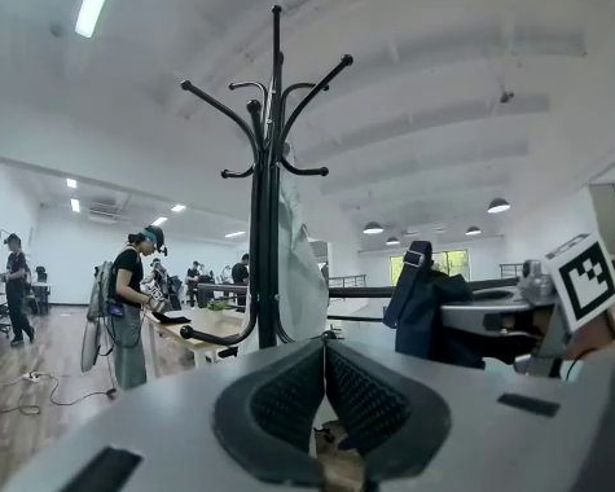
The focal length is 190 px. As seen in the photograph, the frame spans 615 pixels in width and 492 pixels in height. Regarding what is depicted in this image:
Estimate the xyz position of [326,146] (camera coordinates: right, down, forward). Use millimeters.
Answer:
(376, -2018, 3692)

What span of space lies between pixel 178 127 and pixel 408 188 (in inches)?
198.64

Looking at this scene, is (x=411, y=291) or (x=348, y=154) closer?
(x=411, y=291)

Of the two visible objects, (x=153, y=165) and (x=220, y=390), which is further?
(x=153, y=165)

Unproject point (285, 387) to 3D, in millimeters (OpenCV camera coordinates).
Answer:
(-10, 60, 73)

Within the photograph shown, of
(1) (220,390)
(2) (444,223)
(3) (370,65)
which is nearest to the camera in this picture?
(1) (220,390)

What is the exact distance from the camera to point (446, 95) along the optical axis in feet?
7.00

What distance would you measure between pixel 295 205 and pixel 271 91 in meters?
0.28

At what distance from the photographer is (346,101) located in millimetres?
2552

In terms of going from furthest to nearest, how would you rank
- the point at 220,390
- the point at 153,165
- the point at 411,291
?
1. the point at 153,165
2. the point at 411,291
3. the point at 220,390

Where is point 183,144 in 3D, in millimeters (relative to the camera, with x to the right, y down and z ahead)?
(-1915, -1535, 2531)

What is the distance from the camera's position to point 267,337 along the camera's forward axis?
31.9cm

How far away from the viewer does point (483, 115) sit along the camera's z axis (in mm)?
2266

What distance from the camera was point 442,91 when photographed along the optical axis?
2081mm

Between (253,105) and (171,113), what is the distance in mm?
3294

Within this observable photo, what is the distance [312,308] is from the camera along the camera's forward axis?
0.46 meters

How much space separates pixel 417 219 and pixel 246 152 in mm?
4869

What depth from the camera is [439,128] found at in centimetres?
281.3

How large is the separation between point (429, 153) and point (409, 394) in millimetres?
4714

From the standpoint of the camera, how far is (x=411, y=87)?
214.4 cm

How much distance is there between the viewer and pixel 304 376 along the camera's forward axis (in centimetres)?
8.5

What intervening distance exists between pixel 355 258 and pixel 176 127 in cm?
517.0
